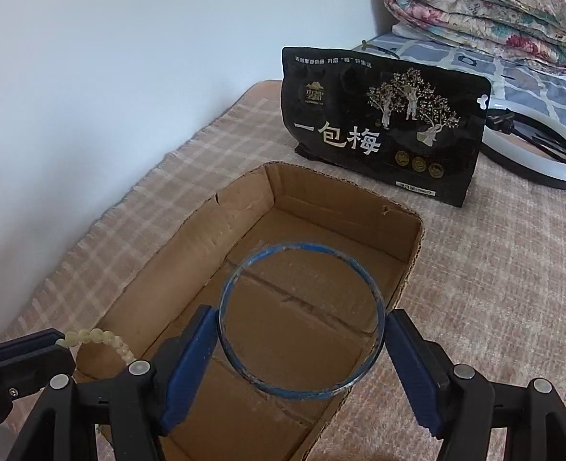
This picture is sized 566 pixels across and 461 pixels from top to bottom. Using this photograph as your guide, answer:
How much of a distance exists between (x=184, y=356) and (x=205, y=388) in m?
0.154

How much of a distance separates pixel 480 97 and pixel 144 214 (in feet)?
1.344

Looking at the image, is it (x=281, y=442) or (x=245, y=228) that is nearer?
(x=281, y=442)

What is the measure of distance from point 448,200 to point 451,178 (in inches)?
1.28

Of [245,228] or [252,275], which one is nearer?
[252,275]

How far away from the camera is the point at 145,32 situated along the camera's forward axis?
1.097ft

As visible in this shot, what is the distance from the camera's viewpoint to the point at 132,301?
0.712ft

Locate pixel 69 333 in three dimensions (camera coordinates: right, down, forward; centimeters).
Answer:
(-11.2, 5.3, 11.7)

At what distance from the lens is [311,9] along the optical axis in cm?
58.5

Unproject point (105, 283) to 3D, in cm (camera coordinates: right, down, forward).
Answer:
(-21.6, 6.3, 30.8)

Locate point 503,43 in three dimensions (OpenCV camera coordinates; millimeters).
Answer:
(707, -614, 612)

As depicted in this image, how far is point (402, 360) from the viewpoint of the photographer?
3.50 inches

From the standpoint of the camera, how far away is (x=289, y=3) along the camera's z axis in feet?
1.716

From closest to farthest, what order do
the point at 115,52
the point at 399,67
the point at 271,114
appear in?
the point at 399,67
the point at 115,52
the point at 271,114

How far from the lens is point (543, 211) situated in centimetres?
25.3

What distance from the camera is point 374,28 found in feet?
2.810

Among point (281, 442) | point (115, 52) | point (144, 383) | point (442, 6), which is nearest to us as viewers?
point (144, 383)

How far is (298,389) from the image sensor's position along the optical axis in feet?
0.651

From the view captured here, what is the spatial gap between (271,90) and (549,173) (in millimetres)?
499

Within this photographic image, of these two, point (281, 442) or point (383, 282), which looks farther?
point (383, 282)

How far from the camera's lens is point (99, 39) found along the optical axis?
28.5cm

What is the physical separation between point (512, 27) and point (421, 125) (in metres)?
0.868

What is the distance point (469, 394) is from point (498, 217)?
11.23 inches
